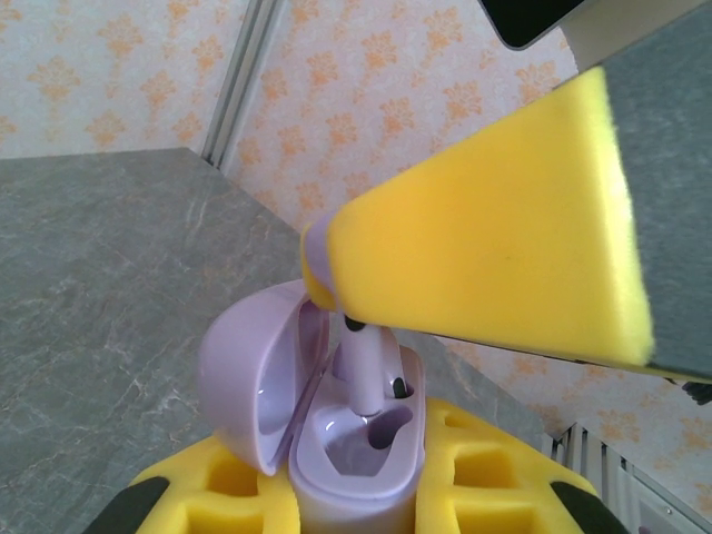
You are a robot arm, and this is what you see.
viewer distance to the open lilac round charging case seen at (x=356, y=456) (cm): 7
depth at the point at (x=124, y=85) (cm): 58
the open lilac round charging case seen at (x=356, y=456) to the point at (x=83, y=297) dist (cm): 42
